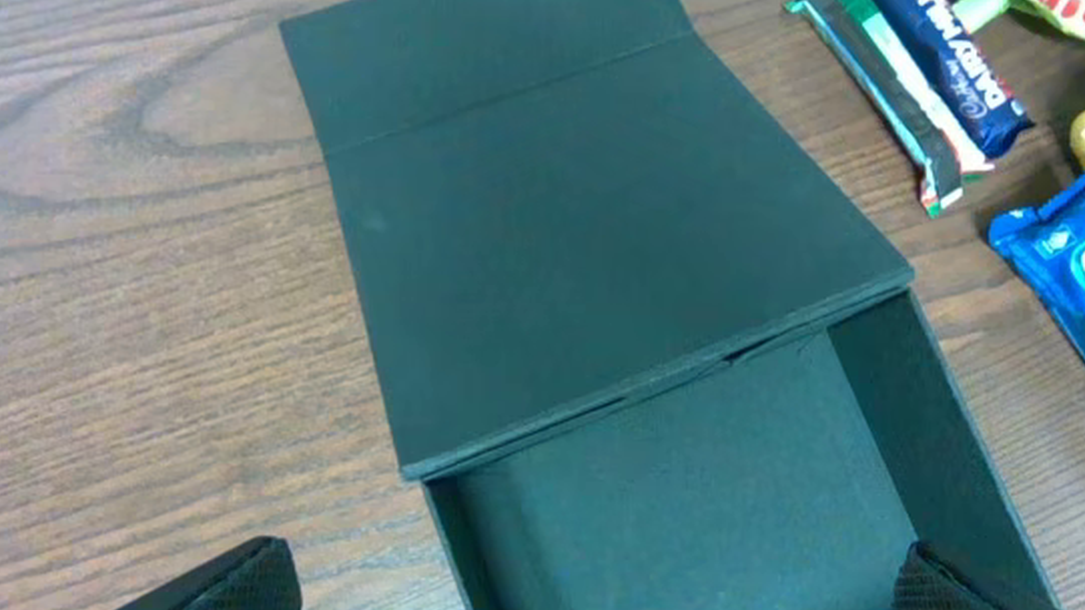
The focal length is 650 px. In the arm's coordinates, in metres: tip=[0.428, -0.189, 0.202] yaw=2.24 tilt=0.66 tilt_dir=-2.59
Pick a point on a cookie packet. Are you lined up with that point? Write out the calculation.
Cookie packet: at (1069, 243)
Spot straight below the gripper: (546, 506)
Offset right in the image ≈ 0.241 m
Offset up in the image ≈ 0.123 m
Image right, in the arm's axes = (cos(yaw), sin(yaw)) = (cos(2.24), sin(2.24)) = (-0.620, 0.784)
Image up, in the arm's axes = (-sin(yaw), cos(yaw)) = (-0.784, -0.620)
Move = offset right × image right + offset up × image up = 0.241 × (-0.620, 0.784) + 0.123 × (-0.784, -0.620) = (-0.246, 0.113) m
New position = tip + move = (0.428, -0.189) + (-0.246, 0.113) = (0.182, -0.076) m
Distance to move = √((-0.246)² + 0.113²) = 0.271 m
Lined up (within 0.02 m)? 0.271 ≥ 0.02, so no
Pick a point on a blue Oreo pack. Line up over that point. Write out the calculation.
Blue Oreo pack: at (983, 105)
Spot straight below the gripper: (546, 506)
Offset right in the image ≈ 0.214 m
Offset up in the image ≈ 0.198 m
Image right, in the arm's axes = (cos(yaw), sin(yaw)) = (cos(2.24), sin(2.24)) = (-0.620, 0.784)
Image up, in the arm's axes = (-sin(yaw), cos(yaw)) = (-0.784, -0.620)
Move = offset right × image right + offset up × image up = 0.214 × (-0.620, 0.784) + 0.198 × (-0.784, -0.620) = (-0.288, 0.045) m
New position = tip + move = (0.428, -0.189) + (-0.288, 0.045) = (0.140, -0.144) m
Distance to move = √((-0.288)² + 0.045²) = 0.291 m
Lined up already (within 0.02 m)? 0.291 ≥ 0.02, so no
